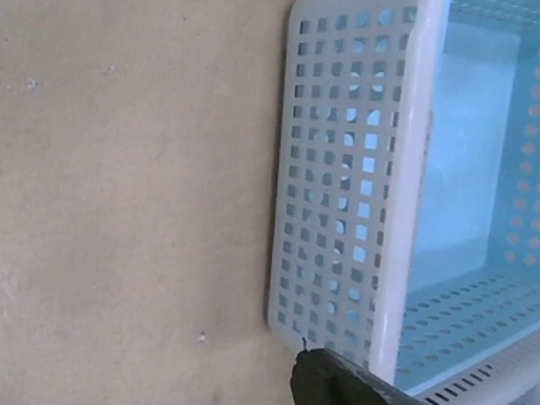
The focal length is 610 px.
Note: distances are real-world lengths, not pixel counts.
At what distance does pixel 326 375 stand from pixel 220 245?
0.676 feet

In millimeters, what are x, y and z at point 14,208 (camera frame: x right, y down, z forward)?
(-105, 2, 238)

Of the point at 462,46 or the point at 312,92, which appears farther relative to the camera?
the point at 462,46

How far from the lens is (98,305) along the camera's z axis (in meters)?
0.277

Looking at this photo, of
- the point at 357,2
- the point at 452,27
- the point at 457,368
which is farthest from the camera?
the point at 452,27

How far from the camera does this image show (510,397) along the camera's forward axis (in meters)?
0.395

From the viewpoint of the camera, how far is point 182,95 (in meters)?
0.296

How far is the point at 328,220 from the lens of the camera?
0.306 m

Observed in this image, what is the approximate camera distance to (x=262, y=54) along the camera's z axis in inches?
13.15

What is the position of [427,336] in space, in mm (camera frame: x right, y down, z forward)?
(100, 88, 411)

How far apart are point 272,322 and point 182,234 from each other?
89 millimetres

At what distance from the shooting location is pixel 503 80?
0.528 meters

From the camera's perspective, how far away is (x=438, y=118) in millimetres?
483

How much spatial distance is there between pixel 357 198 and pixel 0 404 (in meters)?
0.183

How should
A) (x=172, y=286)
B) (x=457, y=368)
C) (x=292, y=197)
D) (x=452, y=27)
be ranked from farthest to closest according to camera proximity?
(x=452, y=27)
(x=457, y=368)
(x=292, y=197)
(x=172, y=286)

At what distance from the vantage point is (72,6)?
0.806ft

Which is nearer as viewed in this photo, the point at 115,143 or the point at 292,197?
the point at 115,143

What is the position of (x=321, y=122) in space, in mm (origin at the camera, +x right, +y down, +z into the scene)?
(23, -38, 311)

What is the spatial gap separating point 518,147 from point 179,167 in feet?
1.124

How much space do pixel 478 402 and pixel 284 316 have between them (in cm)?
12.6

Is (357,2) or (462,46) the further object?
(462,46)

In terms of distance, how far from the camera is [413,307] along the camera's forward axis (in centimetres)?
45.1

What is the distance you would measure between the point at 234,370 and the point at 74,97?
190 mm
